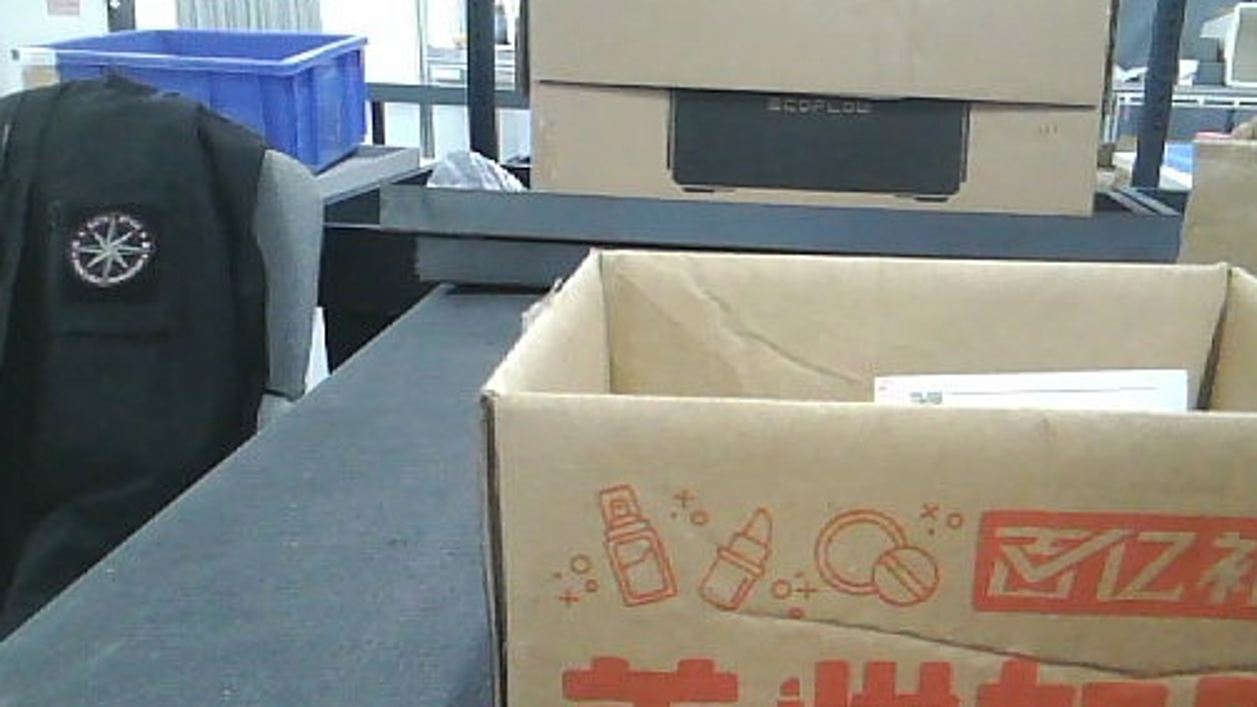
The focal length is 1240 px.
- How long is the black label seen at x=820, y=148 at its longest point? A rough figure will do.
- around 10 inches
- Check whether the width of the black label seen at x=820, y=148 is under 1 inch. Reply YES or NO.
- NO
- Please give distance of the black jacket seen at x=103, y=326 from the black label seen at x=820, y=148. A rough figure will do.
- around 26 inches
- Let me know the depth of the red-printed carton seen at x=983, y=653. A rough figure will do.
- around 11 inches
